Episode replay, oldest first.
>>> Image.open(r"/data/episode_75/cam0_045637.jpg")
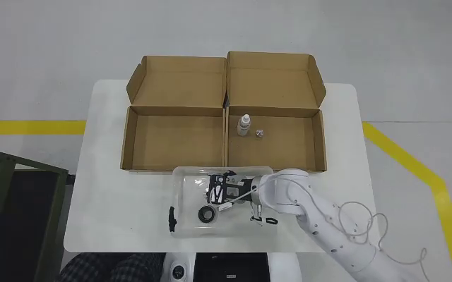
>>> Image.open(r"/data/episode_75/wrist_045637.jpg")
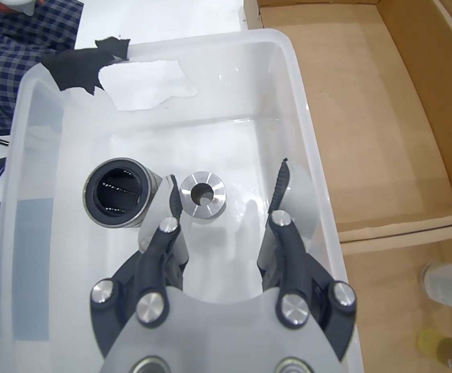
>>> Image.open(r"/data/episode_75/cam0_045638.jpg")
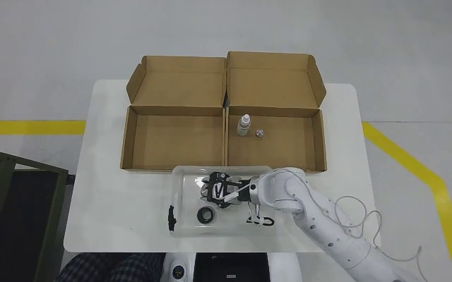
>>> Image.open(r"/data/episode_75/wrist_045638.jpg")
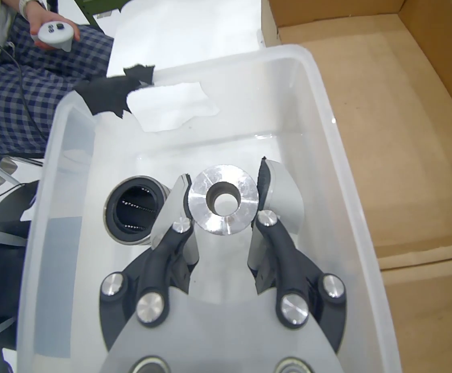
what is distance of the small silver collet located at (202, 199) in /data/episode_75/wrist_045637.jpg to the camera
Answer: 16.6 cm
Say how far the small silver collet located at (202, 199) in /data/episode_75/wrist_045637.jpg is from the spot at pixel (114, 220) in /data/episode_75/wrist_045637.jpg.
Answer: 6.6 cm
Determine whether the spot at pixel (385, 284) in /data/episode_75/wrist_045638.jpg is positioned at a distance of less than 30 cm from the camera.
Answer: yes
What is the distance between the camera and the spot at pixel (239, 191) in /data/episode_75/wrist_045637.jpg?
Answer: 20.8 cm
